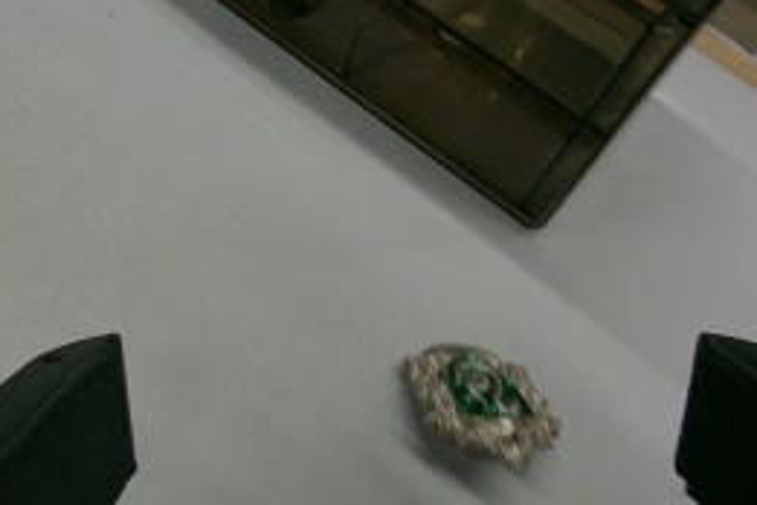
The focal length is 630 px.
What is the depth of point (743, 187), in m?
0.254
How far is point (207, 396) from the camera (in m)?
0.134
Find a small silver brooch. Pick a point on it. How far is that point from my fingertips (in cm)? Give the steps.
Where the fingertips would meet: pixel (399, 355), depth ≈ 11.2 cm
Small silver brooch: pixel (485, 410), depth ≈ 13.9 cm
Ahead = object depth - fingertip depth = 13.9 - 11.2 = 2.7 cm
Right of the fingertips ≈ 2.1 cm
Down from the fingertips ≈ 1.4 cm
Distance = √(ahead² + right² + down²) = √(2.7² + 2.1² + 1.4²) = 3.7 cm
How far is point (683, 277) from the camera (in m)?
0.207
